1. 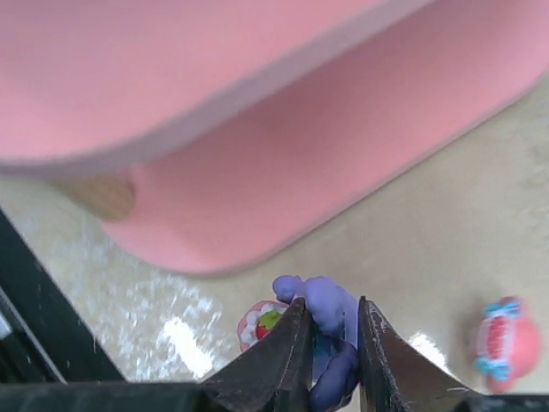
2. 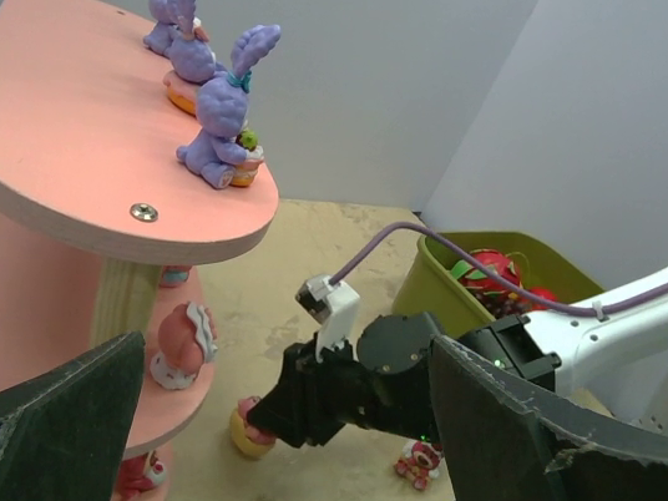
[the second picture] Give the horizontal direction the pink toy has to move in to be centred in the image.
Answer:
Right.
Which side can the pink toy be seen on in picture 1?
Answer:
Right.
